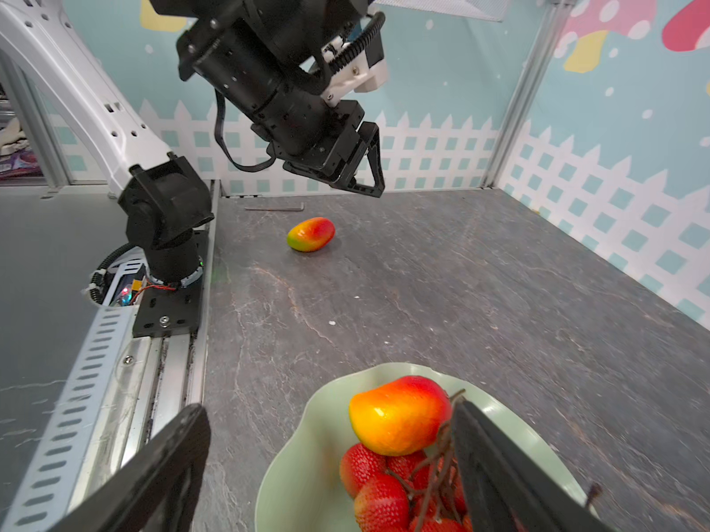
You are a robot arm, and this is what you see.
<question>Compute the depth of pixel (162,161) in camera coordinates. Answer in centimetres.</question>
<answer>31.2 centimetres</answer>
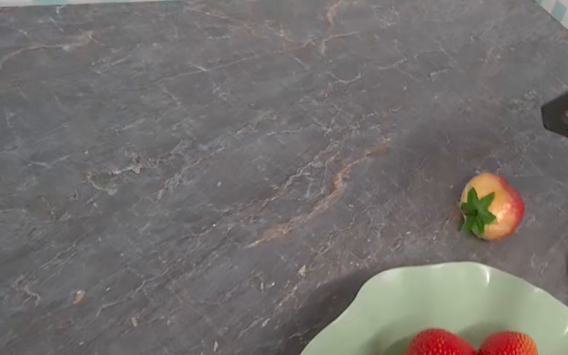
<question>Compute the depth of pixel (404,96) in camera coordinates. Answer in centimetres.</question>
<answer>54.5 centimetres</answer>
